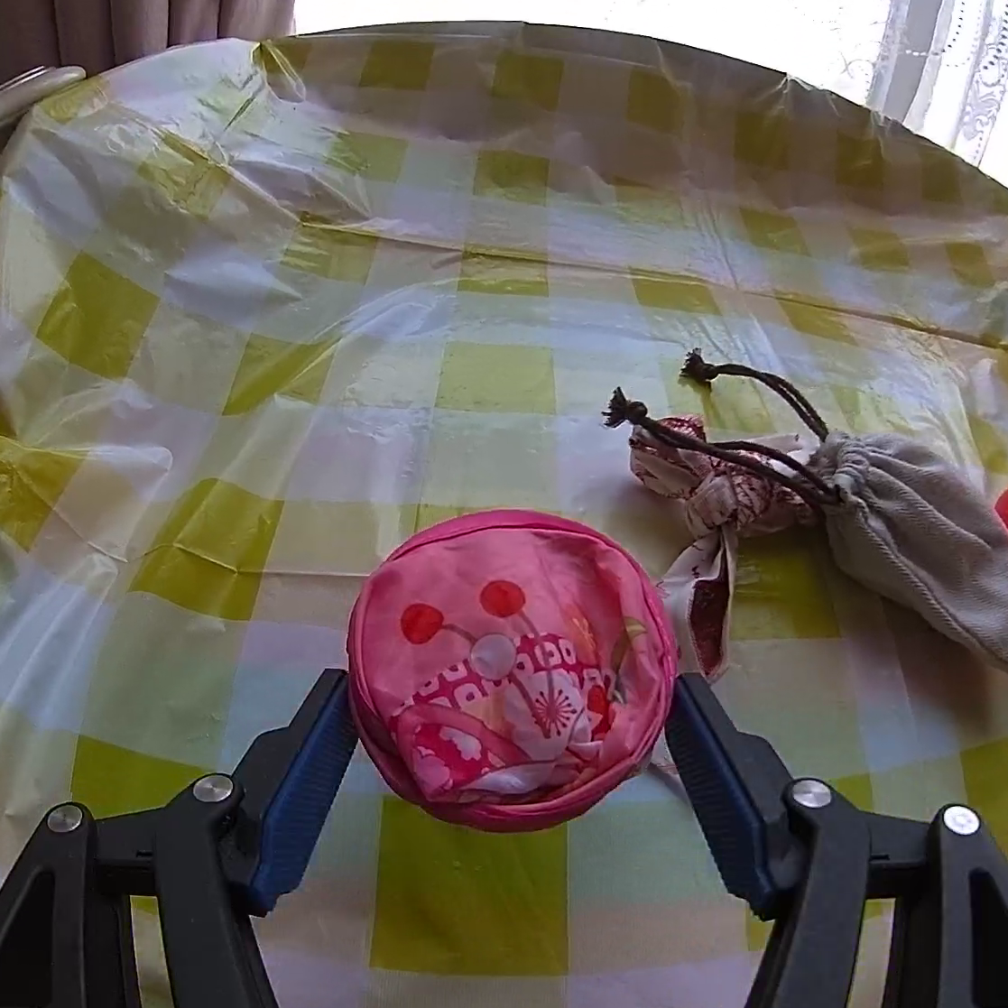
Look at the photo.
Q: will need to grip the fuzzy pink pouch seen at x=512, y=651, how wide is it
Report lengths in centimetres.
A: About 6.4 centimetres, judging by the image.
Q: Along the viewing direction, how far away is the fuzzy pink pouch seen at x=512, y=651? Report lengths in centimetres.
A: About 10.0 centimetres from the camera.
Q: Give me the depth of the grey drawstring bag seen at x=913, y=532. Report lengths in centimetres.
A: Looks like 17.3 centimetres.
